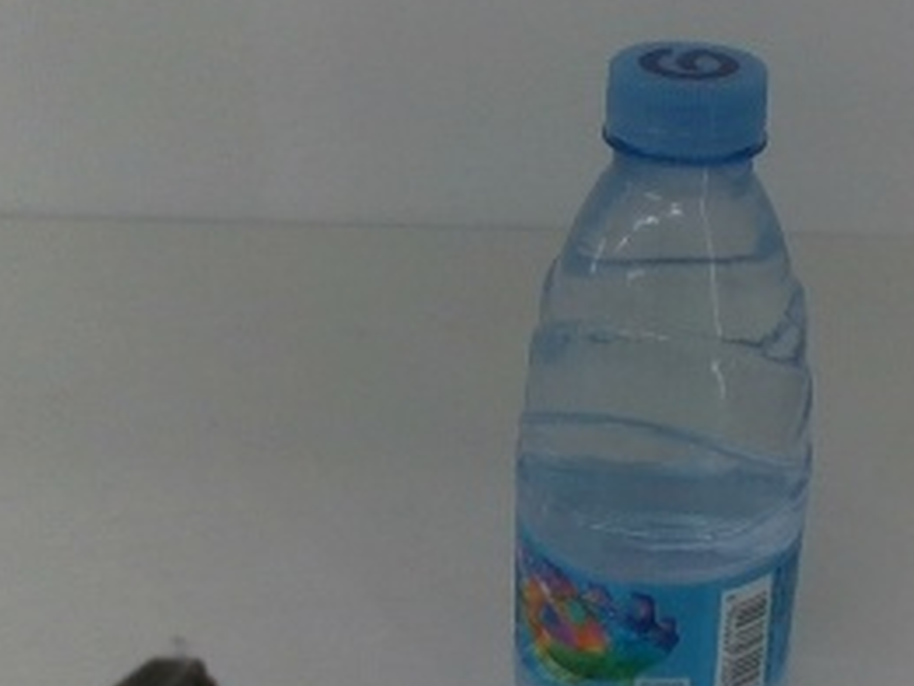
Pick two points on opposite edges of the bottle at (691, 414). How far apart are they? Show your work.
Real size ≈ 6.1 cm
Endpoints: (528, 403), (808, 423)
Apparent size = √((808 − 528)² + (423 − 403)²) = 281 px
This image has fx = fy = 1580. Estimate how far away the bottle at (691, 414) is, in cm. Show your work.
Distance = focal length × real size / apparent size = 1580 × 6.1 / 281 = 34.3 cm
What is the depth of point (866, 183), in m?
0.635
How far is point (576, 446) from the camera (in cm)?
33.0
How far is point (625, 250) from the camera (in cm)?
31.6
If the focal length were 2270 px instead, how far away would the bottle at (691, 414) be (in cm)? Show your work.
Distance = focal length × real size / apparent size = 2270 × 6.1 / 281 = 49.3 cm
